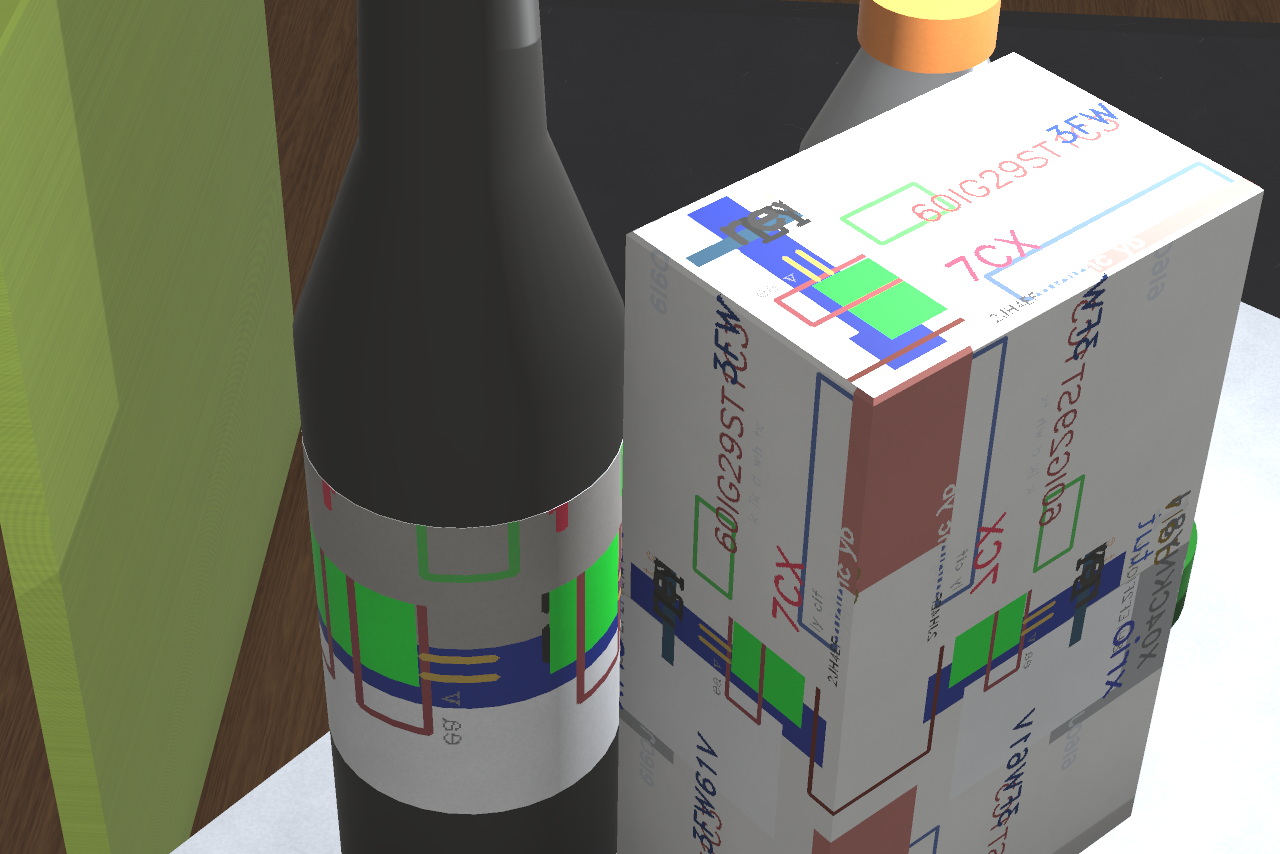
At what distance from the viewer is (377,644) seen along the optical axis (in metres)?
0.455

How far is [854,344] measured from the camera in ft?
1.283

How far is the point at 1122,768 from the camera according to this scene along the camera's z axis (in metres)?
0.516

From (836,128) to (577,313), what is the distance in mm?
134

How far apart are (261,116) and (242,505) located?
41.0 cm

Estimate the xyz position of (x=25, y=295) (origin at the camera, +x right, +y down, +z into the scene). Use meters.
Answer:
(-0.442, -0.095, 1.756)

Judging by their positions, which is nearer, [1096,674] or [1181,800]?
[1096,674]

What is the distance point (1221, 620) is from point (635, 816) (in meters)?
0.164

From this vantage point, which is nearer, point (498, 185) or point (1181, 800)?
point (498, 185)

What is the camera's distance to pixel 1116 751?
0.510 meters

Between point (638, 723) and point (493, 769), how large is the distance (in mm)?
32

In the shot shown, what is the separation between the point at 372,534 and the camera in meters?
0.437

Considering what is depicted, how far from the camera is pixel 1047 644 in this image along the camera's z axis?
46.3 cm

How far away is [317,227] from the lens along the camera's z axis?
3.217 metres

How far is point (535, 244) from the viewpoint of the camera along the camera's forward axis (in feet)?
1.348

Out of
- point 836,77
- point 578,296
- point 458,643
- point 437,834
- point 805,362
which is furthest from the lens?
point 836,77

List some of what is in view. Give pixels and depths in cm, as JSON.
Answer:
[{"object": "box", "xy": [918, 476], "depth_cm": 40.0}]

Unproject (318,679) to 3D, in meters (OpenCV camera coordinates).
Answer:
(-0.339, 0.266, 2.574)
